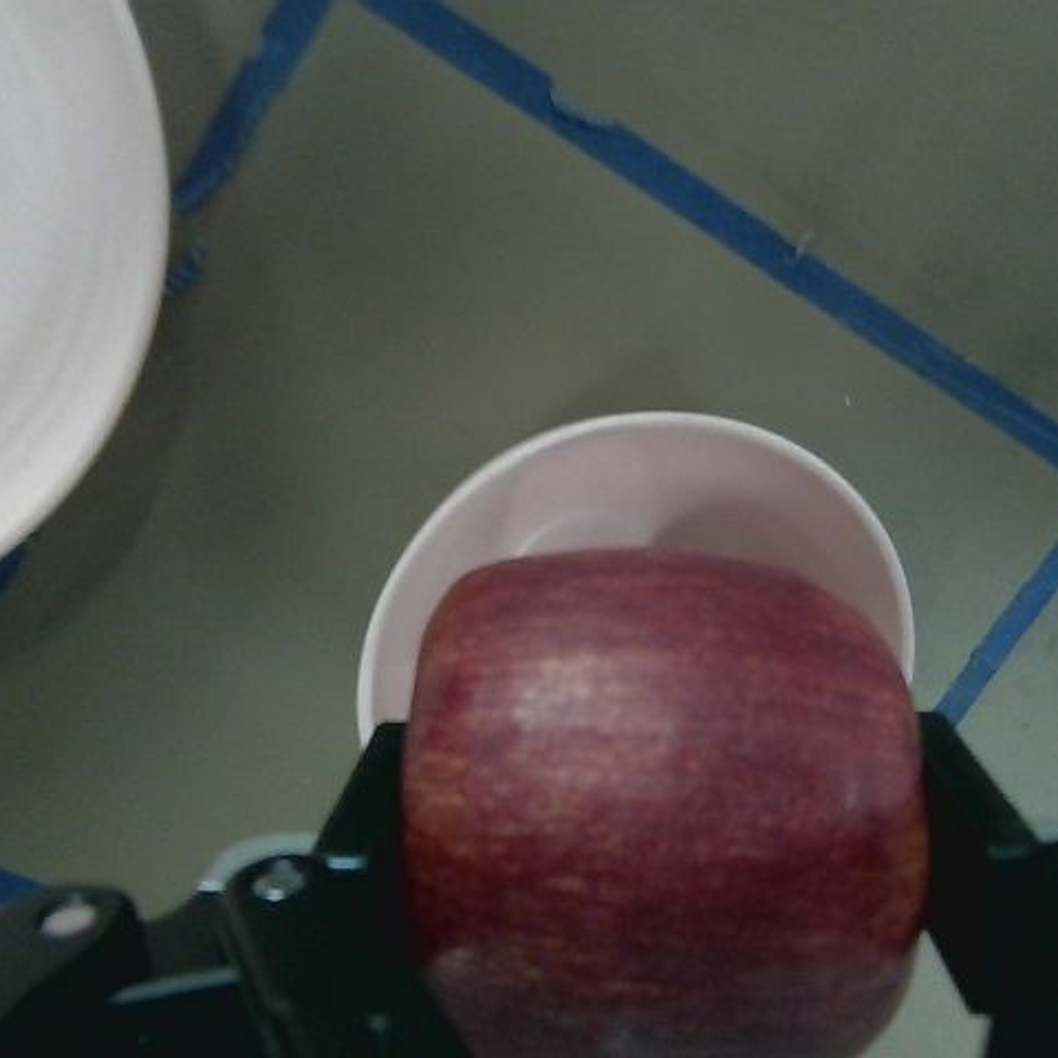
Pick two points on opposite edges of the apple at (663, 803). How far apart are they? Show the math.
Actual size ≈ 6.5 cm
Opposite edges: (404, 803), (922, 803)
Size in pixels = 922 - 404 = 518 px
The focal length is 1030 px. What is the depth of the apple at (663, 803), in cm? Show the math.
Depth = focal length × actual size / size in pixels = 1030 × 6.5 / 518 = 12.9 cm
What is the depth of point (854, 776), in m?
0.125
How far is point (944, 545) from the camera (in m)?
0.284
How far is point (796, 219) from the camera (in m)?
0.252
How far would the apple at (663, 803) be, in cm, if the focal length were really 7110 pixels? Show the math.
Depth = focal length × actual size / size in pixels = 7110 × 6.5 / 518 = 89.2 cm
